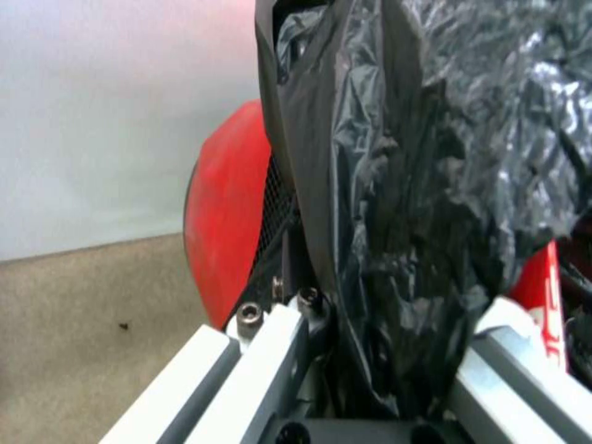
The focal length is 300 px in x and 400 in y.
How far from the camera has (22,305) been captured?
0.383m

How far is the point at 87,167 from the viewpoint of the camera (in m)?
0.330

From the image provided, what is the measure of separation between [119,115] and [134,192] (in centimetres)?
10.4

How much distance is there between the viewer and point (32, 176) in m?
0.311

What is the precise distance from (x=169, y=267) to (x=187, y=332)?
8.7cm

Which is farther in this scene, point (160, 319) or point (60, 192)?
point (160, 319)

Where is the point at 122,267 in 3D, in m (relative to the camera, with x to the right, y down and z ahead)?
(-0.266, 0.052, 0.459)

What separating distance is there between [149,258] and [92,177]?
0.533ft

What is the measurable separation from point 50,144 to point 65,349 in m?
0.210

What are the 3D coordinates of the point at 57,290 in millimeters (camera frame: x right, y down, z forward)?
(-325, 70, 407)

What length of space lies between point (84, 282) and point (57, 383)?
4.06 inches

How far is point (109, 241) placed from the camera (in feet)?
1.444

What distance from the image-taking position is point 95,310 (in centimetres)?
41.9

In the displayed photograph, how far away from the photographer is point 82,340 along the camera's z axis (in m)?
0.399

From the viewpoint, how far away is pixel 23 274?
15.56 inches

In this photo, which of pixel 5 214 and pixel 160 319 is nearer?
pixel 5 214

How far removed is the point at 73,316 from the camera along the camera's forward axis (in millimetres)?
404

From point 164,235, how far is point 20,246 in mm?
183

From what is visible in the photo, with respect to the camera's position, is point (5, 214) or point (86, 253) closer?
point (5, 214)

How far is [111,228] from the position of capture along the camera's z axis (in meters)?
0.421

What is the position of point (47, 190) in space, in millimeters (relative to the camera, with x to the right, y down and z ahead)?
(-276, -27, 331)
